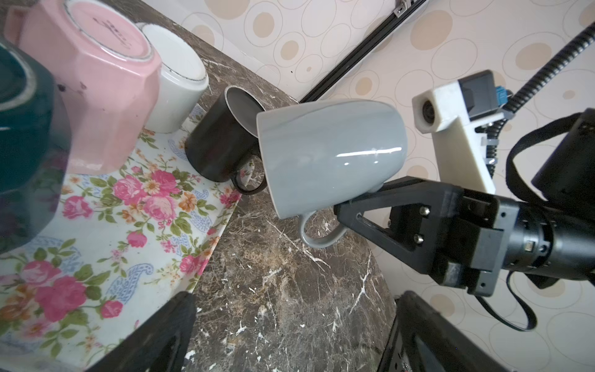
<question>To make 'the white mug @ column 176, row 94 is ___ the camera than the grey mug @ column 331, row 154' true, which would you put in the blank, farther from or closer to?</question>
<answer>farther from</answer>
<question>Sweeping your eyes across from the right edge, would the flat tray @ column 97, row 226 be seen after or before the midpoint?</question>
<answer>after</answer>
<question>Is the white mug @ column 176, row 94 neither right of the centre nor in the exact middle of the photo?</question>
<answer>yes</answer>
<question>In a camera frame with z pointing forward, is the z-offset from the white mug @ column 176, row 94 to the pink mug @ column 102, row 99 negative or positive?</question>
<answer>negative</answer>
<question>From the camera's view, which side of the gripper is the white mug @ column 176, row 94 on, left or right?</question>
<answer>left</answer>
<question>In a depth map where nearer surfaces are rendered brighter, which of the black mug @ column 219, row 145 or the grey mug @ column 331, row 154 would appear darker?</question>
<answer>the black mug</answer>
